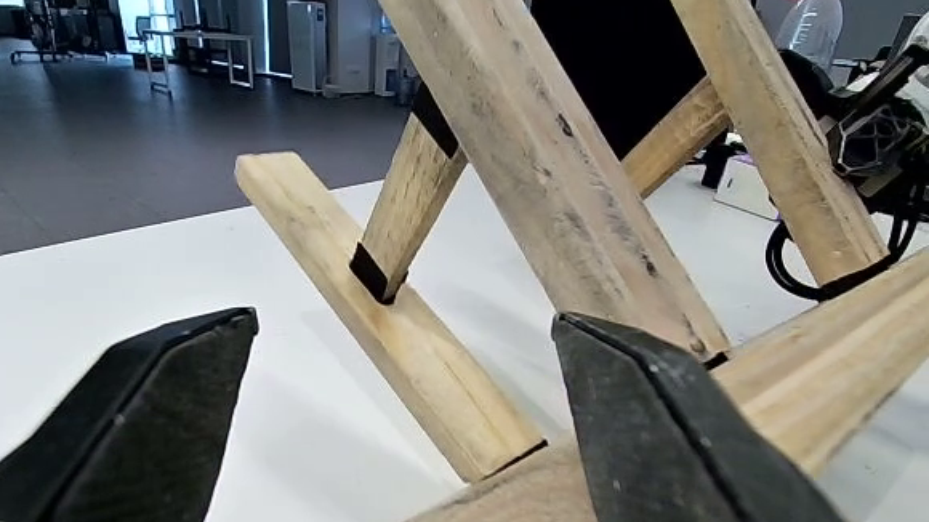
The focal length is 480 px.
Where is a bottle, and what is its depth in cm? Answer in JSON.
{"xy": [812, 26], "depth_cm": 70.2}
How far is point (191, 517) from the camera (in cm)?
7.5
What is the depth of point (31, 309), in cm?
32.6
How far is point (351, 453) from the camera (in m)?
0.23
